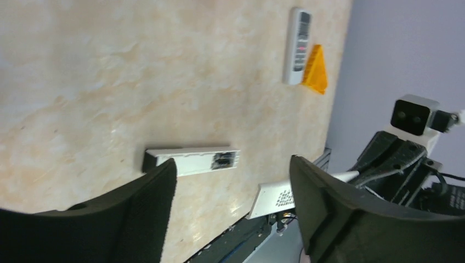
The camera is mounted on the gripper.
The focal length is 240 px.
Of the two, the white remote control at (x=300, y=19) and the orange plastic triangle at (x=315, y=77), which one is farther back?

orange plastic triangle

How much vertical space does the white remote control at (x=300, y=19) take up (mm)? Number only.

18

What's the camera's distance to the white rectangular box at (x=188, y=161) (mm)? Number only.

282

